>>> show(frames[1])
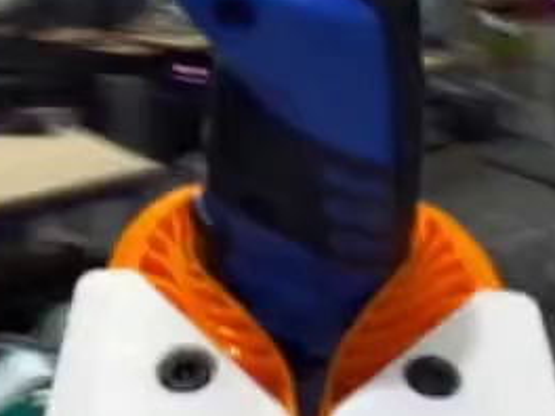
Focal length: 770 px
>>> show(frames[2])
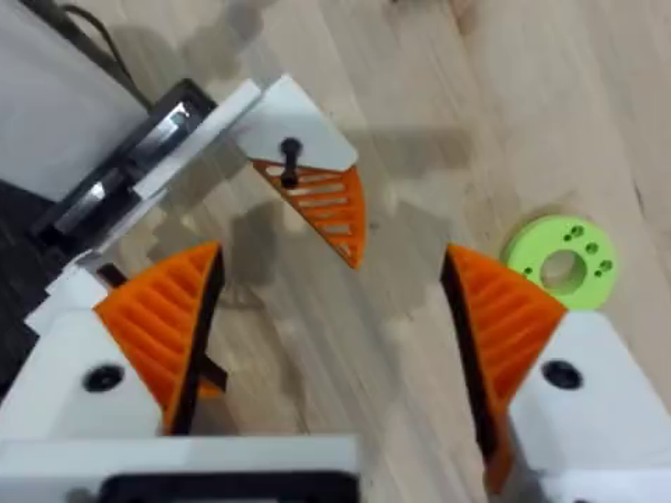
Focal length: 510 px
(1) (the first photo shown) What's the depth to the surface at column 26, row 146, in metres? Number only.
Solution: 2.90
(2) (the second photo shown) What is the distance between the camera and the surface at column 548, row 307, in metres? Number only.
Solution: 0.15
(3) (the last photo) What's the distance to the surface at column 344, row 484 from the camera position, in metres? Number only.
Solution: 0.09
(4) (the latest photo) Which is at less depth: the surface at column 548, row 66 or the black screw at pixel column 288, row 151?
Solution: black screw at pixel column 288, row 151
